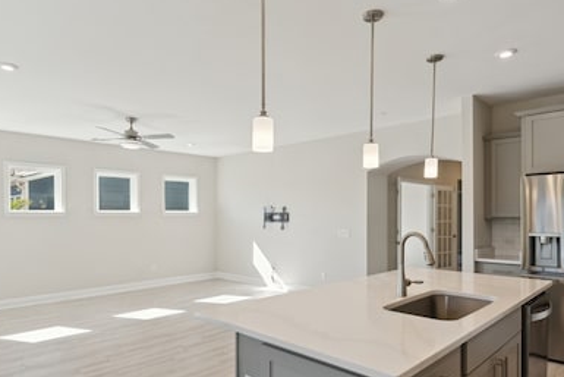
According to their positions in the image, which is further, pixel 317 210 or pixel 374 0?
pixel 317 210

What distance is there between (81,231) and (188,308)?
8.35ft

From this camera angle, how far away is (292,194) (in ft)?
24.6

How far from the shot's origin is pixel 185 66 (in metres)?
3.67

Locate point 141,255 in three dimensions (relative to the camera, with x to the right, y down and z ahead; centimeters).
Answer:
(-273, 133, 769)

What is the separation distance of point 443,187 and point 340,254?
2.12m

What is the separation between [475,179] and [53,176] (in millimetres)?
6495

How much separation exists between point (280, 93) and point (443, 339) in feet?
11.2

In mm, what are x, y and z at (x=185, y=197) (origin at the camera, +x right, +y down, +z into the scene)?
(-2120, 213, 8773)

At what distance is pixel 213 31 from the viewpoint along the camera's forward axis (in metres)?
2.99

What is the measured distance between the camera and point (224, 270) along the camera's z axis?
876cm

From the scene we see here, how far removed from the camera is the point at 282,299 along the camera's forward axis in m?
2.26

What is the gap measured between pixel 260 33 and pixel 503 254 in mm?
3731

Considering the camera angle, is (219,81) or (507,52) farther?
(219,81)

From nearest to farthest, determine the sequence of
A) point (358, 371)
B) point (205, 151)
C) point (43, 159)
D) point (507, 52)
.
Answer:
point (358, 371)
point (507, 52)
point (43, 159)
point (205, 151)

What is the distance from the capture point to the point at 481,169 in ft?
15.1

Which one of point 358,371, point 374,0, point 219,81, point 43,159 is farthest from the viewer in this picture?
point 43,159

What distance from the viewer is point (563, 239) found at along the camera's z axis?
3706 millimetres

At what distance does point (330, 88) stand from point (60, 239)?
523 cm

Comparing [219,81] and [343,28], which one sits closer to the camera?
[343,28]

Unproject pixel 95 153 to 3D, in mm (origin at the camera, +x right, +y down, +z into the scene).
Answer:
(-3343, -615, 7228)

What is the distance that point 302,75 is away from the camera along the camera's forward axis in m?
3.91

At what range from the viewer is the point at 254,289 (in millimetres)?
7566
